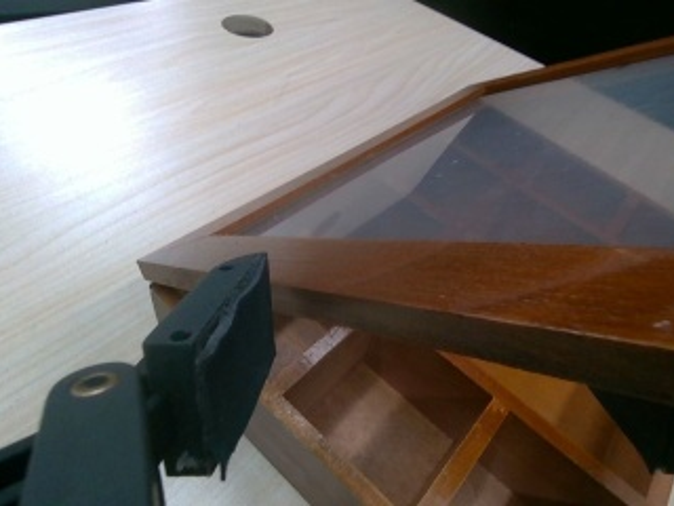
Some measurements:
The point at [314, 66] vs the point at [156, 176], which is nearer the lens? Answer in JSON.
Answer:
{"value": "point at [156, 176]"}
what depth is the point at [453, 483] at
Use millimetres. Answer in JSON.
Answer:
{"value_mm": 148}
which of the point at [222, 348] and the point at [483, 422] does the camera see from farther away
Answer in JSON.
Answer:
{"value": "point at [483, 422]"}
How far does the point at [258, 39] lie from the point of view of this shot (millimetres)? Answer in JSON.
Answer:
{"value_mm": 448}
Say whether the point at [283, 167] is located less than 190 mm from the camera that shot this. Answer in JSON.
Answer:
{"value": false}
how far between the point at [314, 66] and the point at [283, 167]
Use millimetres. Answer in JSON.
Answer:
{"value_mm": 156}
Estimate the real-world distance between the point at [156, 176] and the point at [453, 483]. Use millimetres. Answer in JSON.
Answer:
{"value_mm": 250}
